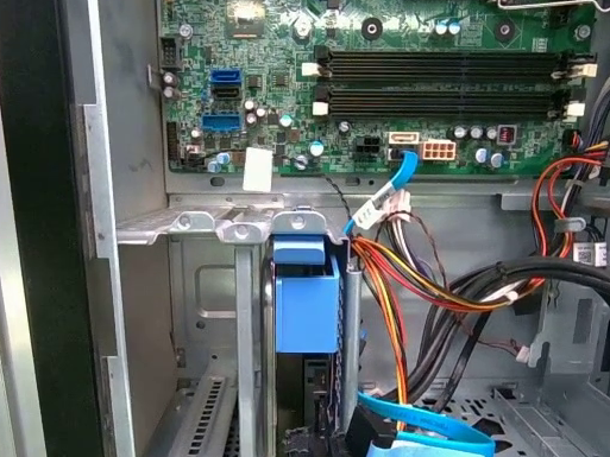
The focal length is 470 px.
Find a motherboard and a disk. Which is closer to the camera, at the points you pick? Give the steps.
Motherboard: at (382, 74), depth ≈ 27.2 cm
Disk: at (305, 303), depth ≈ 16.0 cm
Comparison: 16.0 < 27.2
Answer: disk
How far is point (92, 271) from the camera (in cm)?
14.5
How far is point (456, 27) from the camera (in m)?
0.27
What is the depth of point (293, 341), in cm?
16.3
